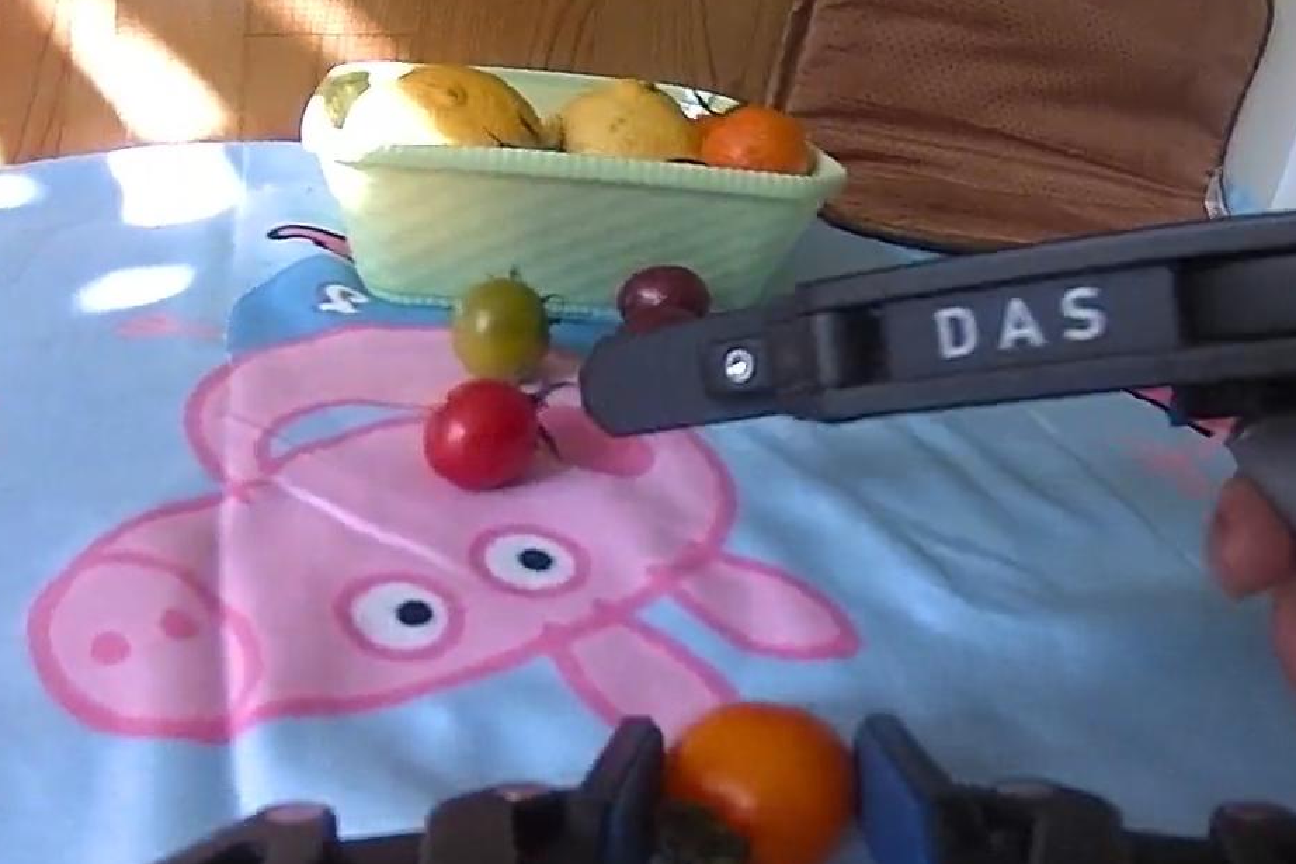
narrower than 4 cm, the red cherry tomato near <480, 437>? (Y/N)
Y.
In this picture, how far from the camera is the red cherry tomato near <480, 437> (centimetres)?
22 cm.
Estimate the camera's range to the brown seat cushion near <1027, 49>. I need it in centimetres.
59 cm.
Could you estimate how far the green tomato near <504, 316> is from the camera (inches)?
10 in.
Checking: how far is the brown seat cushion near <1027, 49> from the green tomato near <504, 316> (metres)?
0.45 m.
